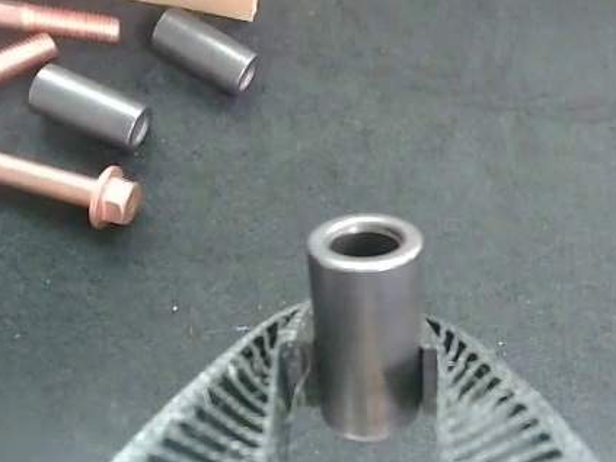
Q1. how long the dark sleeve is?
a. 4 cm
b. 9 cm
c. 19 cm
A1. a. 4 cm

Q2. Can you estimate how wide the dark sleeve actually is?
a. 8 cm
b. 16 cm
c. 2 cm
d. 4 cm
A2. c. 2 cm

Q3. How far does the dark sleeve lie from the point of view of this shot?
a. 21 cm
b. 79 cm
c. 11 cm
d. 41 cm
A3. c. 11 cm

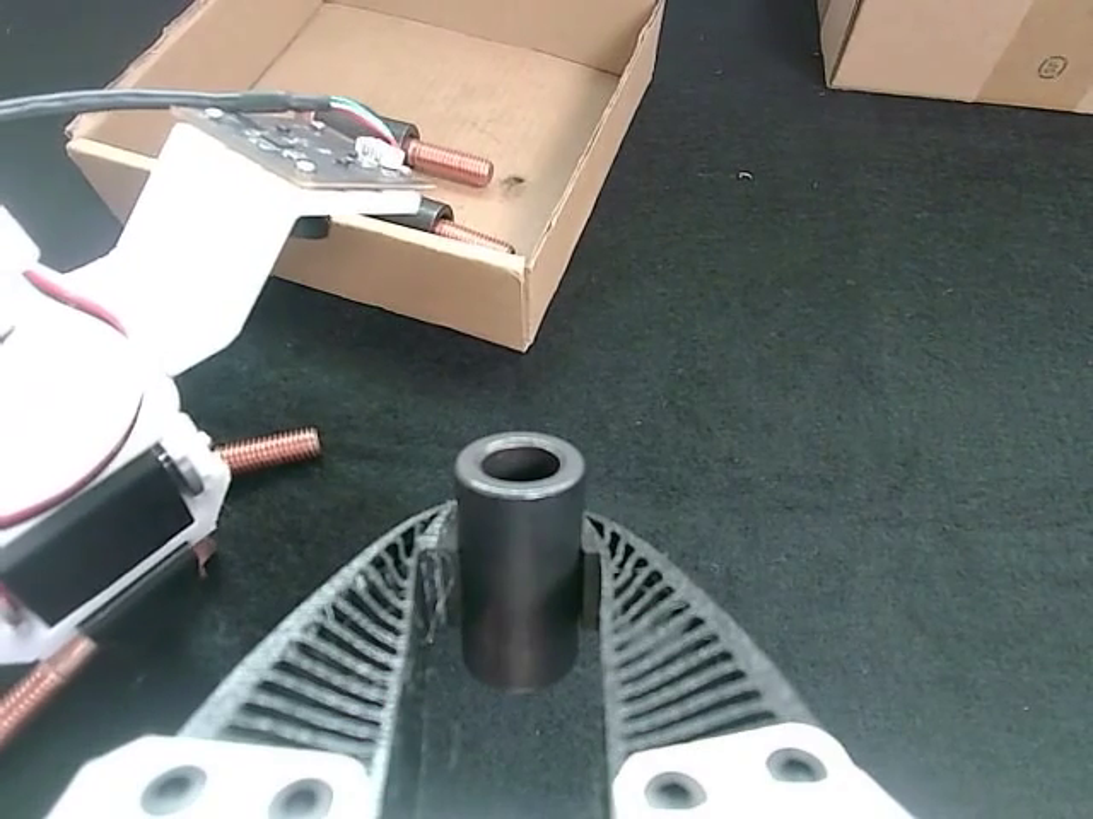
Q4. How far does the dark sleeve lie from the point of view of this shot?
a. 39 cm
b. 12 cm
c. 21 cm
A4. b. 12 cm

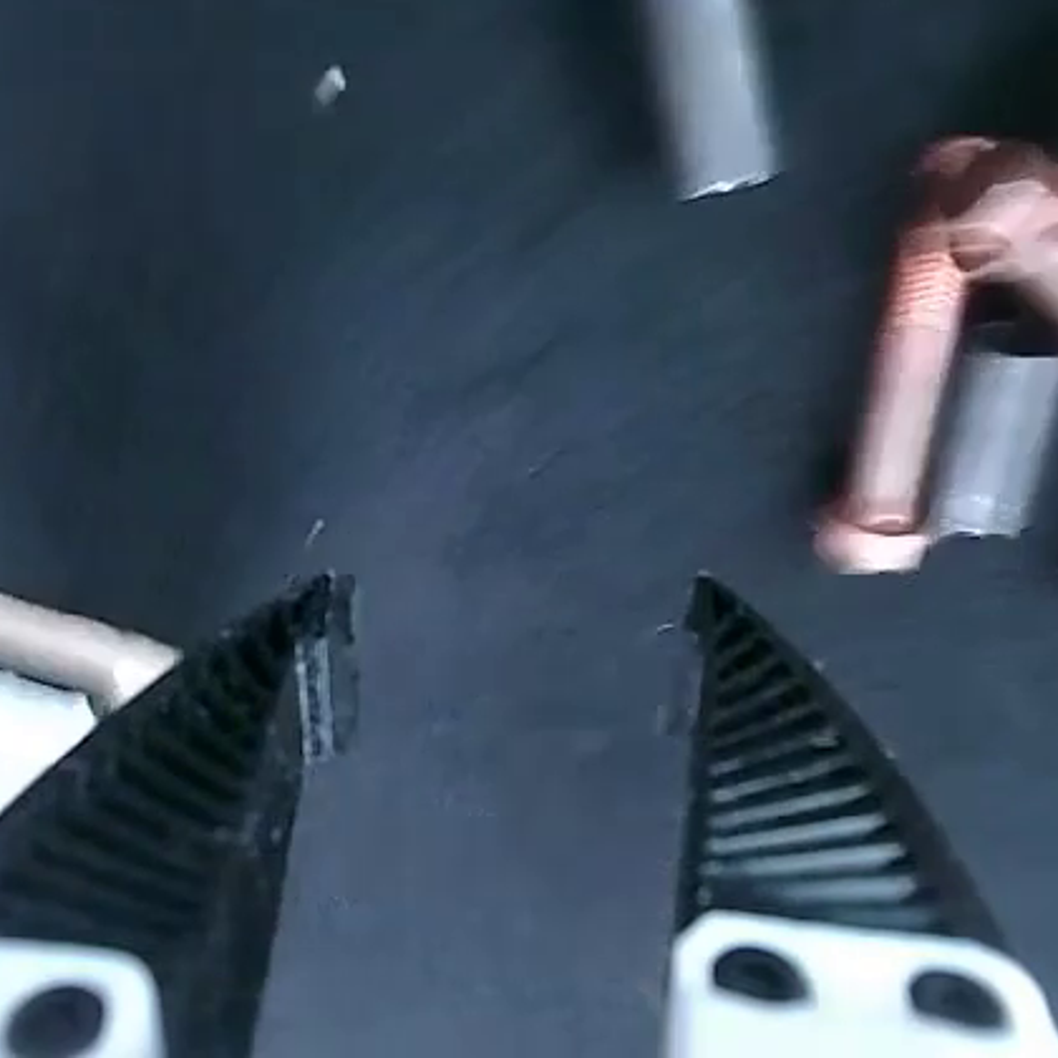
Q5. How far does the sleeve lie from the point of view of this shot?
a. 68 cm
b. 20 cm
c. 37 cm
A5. b. 20 cm

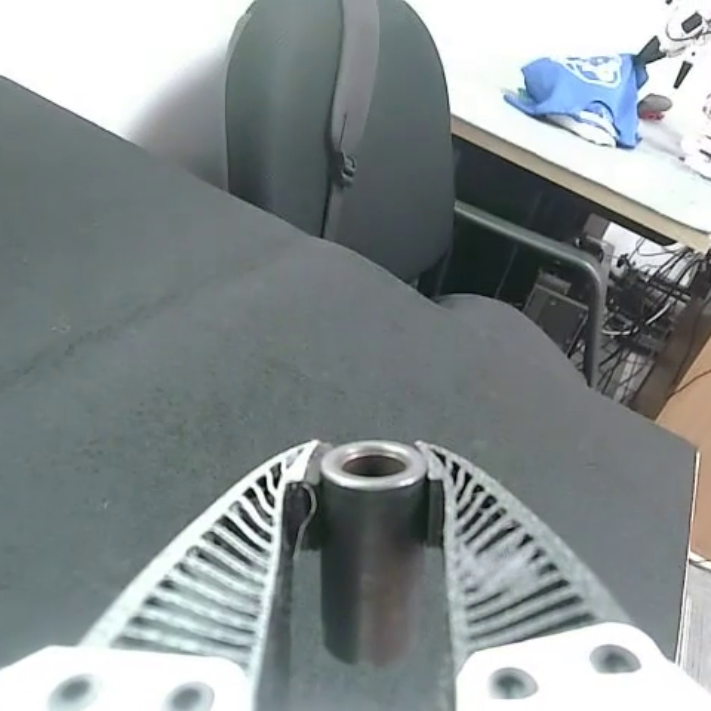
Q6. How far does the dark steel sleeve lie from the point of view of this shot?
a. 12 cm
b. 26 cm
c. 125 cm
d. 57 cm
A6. a. 12 cm

